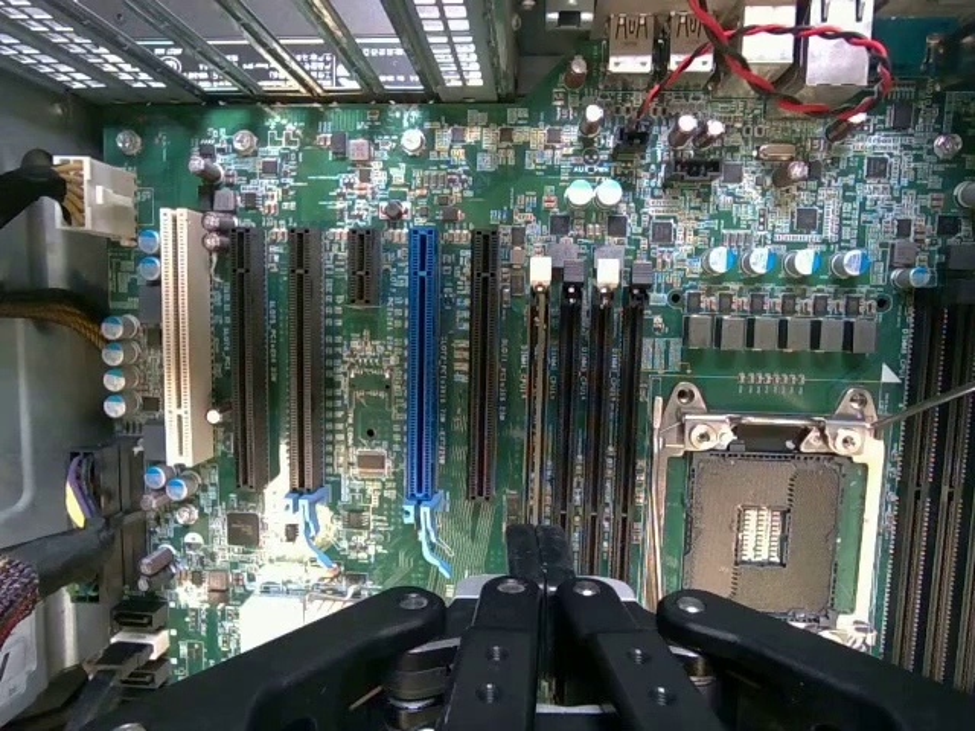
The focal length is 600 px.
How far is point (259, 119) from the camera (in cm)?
20.1
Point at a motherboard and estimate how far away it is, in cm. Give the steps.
Pixel: (434, 326)
Edges: (114, 369), (914, 342)
Span in the image = sqrt((914 - 114)**2 + (369 - 342)**2) = 800 px
Physical span ~ 26.9 cm
Distance = focal length * physical span / span in the image = 600 * 26.9 / 800 = 20.2 cm
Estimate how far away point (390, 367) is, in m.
0.207
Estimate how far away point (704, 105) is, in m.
0.191
